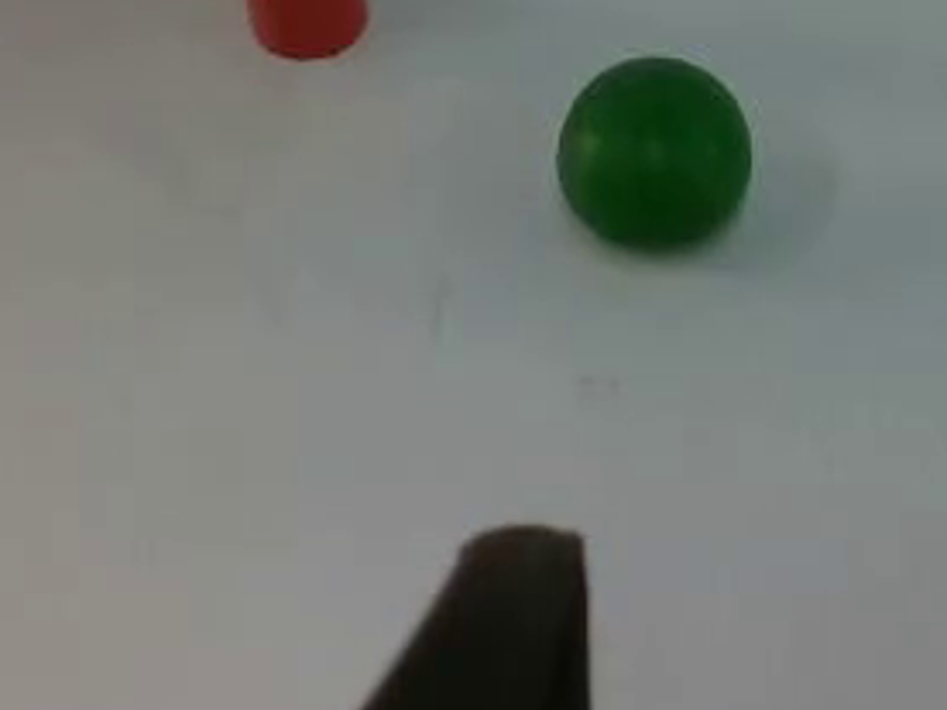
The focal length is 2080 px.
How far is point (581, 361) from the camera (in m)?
0.45
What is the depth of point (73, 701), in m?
0.40
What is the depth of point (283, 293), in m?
0.47
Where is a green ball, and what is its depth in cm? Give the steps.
Pixel: (657, 138)
Opposite edges: (557, 154), (749, 154)
Apparent span = 749 - 557 = 192 px
Real span ≈ 4.2 cm
Distance = focal length * real span / apparent span = 2080 * 4.2 / 192 = 45.5 cm
